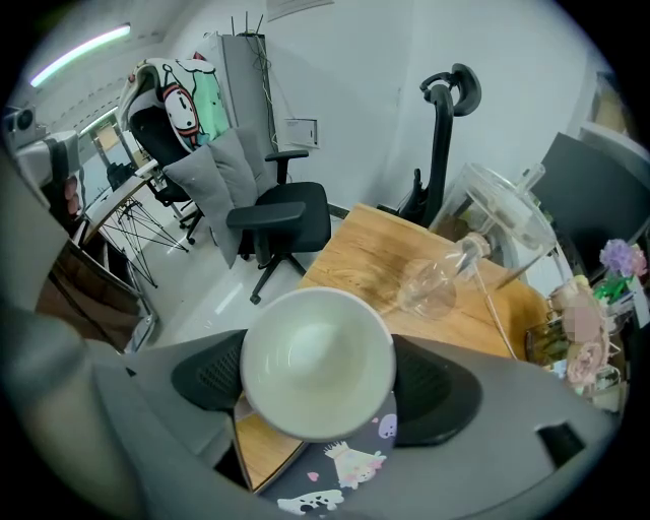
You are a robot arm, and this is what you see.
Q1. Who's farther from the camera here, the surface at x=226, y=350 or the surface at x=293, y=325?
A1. the surface at x=293, y=325

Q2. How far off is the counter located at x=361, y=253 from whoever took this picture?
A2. 22.3 centimetres

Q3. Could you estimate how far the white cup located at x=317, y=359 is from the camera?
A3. 8.4 centimetres

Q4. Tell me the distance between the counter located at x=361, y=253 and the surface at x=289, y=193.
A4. 67.2 centimetres

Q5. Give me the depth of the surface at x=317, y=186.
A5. 80.8 centimetres

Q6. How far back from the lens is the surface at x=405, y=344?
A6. 6.7 centimetres

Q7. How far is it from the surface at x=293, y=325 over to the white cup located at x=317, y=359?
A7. 2.6 centimetres

